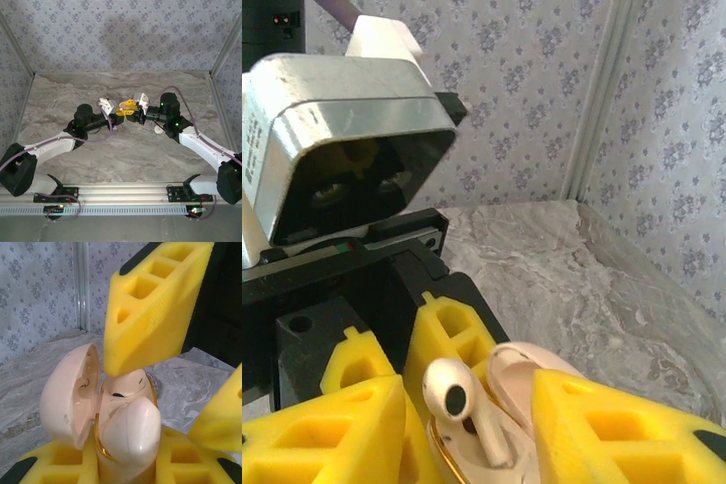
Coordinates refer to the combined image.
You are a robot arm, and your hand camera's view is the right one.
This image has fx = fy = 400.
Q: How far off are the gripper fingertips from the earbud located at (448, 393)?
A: 0.5 cm
